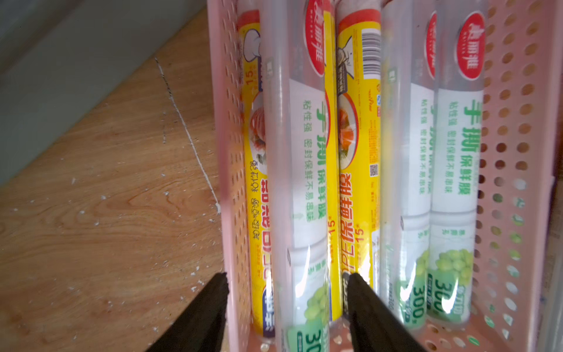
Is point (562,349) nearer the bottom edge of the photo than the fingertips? Yes
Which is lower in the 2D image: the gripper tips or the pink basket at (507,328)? The pink basket at (507,328)
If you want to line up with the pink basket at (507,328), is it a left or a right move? Right
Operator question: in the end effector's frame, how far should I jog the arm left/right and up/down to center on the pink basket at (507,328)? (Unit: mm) 206 millimetres right; 116 millimetres down
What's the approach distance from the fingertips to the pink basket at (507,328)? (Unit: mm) Approx. 38 millimetres
